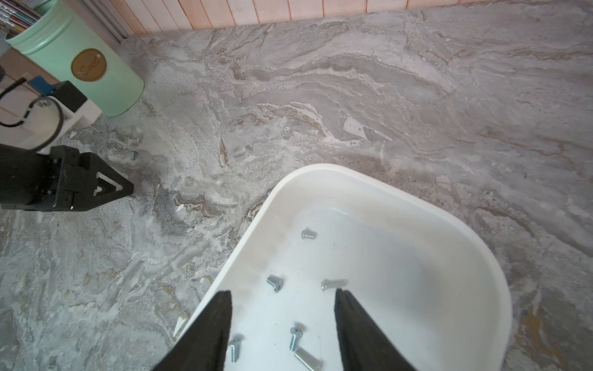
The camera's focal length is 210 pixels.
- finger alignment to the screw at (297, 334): Right 1.1 centimeters, down 11.3 centimeters
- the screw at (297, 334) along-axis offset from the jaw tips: 5.0 centimeters
